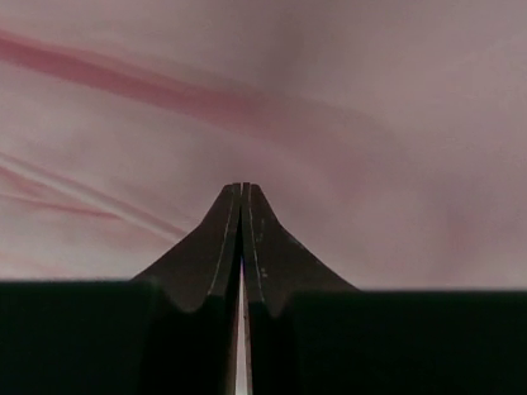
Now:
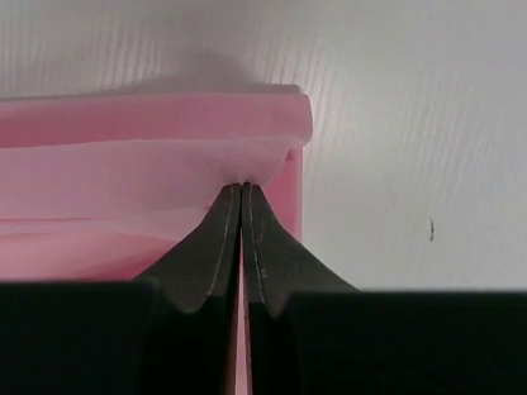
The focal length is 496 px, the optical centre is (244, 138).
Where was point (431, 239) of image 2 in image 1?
out of view
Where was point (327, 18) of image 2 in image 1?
out of view
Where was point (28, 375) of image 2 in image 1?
on the gripper
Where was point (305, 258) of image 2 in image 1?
on the gripper
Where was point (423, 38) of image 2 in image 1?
out of view
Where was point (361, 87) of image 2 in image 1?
out of view
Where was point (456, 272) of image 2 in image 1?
out of view
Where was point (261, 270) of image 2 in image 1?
on the gripper
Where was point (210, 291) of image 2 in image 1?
on the gripper
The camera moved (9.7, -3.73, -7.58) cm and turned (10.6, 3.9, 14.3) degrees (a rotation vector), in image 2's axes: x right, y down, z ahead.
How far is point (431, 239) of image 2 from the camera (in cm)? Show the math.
Match in image 1: out of view, so can't triangulate
Estimated depth ≈ 27.0 cm
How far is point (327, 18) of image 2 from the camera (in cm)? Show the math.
Match in image 1: out of view, so can't triangulate
Estimated depth ≈ 23.8 cm
